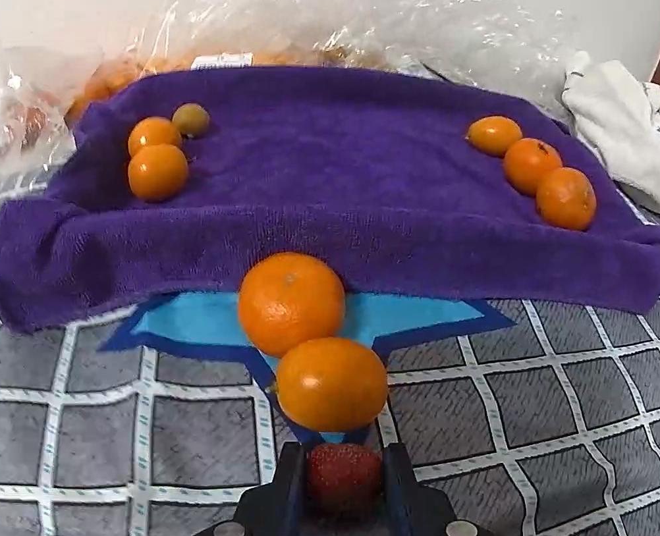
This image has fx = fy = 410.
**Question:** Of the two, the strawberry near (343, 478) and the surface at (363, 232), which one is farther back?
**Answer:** My answer is the surface at (363, 232).

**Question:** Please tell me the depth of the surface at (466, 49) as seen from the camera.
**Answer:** Close to 38.0 cm.

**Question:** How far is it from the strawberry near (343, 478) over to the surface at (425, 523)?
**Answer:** Close to 3.4 cm.

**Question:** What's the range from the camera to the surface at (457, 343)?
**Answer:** The camera is 16.2 cm from the surface at (457, 343).

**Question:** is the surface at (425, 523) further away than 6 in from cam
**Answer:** No

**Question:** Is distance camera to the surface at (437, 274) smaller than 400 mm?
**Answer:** Yes

